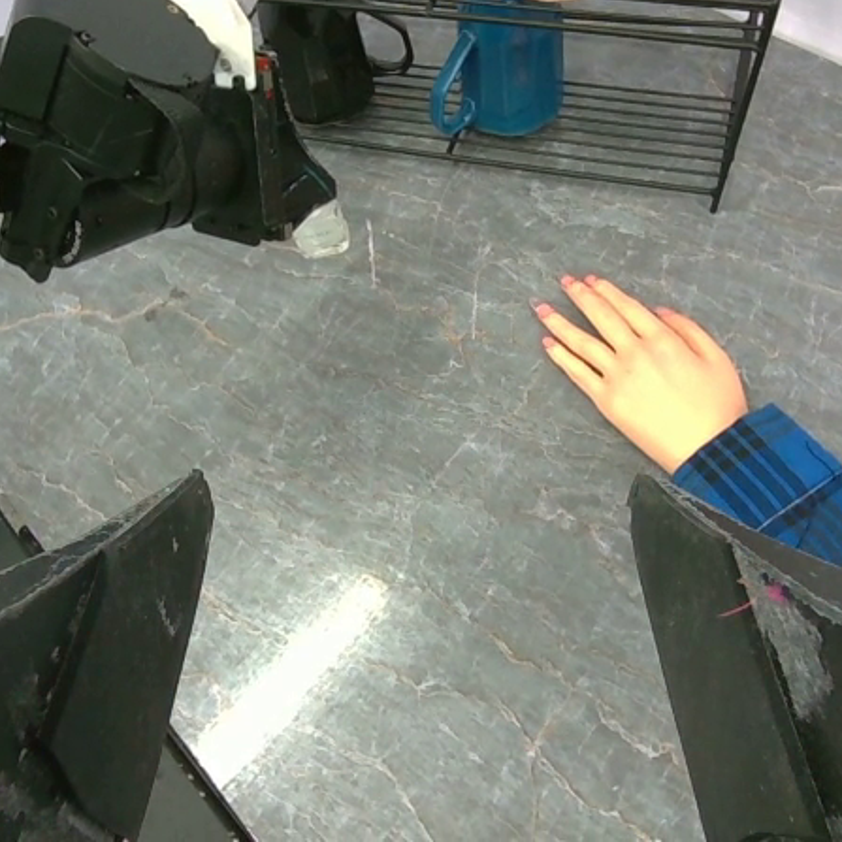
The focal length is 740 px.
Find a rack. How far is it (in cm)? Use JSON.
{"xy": [665, 61], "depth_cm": 62.9}
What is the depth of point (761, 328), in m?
0.500
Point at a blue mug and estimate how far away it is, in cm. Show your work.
Pixel: (505, 61)
Edges: (448, 59), (561, 63)
Span in the image = √((561 − 448)² + (63 − 59)²) = 113 px
Real span ≈ 8.9 cm
Distance = focal length × real span ÷ span in the image = 740 × 8.9 ÷ 113 = 58.3 cm
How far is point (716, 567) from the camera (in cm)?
10.5
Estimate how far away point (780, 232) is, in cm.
53.5
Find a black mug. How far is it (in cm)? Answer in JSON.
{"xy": [326, 68], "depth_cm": 58.5}
